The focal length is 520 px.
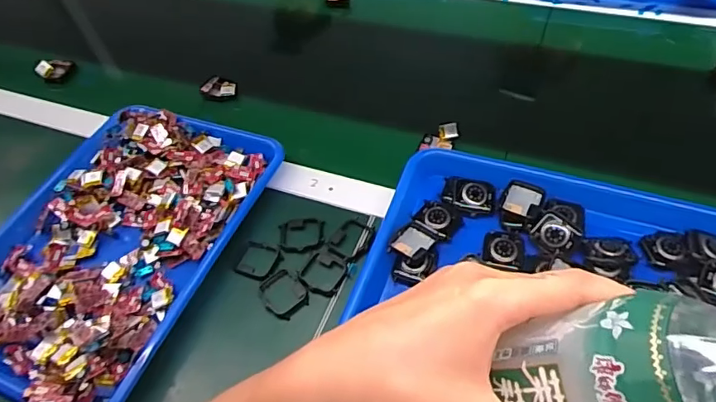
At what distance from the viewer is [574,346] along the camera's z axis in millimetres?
203

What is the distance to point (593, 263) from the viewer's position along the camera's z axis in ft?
1.49

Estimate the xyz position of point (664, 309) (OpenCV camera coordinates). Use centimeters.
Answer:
(11.2, 3.9, 18.8)

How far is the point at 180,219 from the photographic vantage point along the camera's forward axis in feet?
1.83

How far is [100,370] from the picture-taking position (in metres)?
0.47

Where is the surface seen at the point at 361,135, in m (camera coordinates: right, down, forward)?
(0.006, -0.112, 0.871)

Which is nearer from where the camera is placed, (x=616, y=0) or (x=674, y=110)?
(x=616, y=0)

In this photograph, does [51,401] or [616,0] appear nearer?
[51,401]

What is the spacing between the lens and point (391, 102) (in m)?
0.88

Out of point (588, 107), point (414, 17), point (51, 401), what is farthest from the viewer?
point (588, 107)

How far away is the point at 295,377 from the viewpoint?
258mm

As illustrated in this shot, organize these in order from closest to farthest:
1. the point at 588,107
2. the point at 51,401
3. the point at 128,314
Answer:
the point at 51,401 → the point at 128,314 → the point at 588,107

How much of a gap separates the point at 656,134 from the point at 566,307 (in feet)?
4.04

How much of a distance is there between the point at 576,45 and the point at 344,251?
1.635 ft

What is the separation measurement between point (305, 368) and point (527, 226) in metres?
0.30

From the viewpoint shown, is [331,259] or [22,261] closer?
[331,259]

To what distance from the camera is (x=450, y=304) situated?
0.23 meters

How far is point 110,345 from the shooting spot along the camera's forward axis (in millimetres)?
480

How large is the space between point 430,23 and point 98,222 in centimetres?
57.1

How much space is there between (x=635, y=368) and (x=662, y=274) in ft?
1.01

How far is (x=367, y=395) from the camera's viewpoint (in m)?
0.23

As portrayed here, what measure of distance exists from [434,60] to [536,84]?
0.39 meters

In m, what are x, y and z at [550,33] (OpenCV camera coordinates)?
(0.285, -0.248, 0.744)
